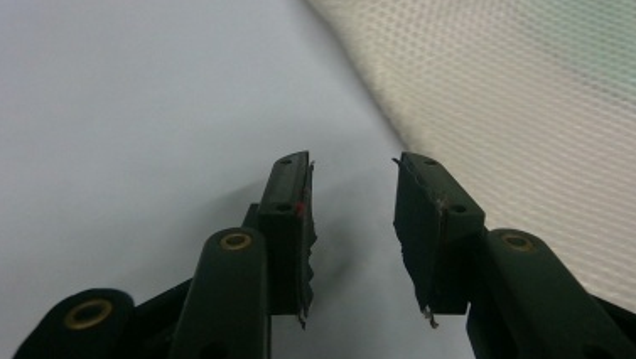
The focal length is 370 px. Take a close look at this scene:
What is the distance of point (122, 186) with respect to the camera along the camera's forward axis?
0.13 metres

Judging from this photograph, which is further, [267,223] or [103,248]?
[103,248]

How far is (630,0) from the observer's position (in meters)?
0.16

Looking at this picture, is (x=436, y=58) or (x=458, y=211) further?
(x=436, y=58)

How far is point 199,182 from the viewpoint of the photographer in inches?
5.11

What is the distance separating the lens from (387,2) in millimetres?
151

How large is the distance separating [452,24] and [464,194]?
10.6cm

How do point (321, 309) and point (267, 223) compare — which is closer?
point (267, 223)

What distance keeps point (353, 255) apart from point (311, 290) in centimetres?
1.9

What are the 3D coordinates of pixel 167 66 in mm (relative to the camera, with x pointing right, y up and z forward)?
(-62, 47, 150)

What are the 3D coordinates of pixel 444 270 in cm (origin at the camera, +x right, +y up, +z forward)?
(2.7, -1.9, 7.7)

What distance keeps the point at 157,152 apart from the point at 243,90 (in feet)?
0.14

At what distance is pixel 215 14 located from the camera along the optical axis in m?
0.16

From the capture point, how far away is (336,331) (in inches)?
4.43

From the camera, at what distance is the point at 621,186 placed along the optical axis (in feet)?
0.46

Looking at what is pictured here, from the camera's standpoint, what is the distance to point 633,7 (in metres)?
0.16

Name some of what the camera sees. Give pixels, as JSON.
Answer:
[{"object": "mesh", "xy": [535, 78]}]

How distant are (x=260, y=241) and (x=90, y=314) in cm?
2.9
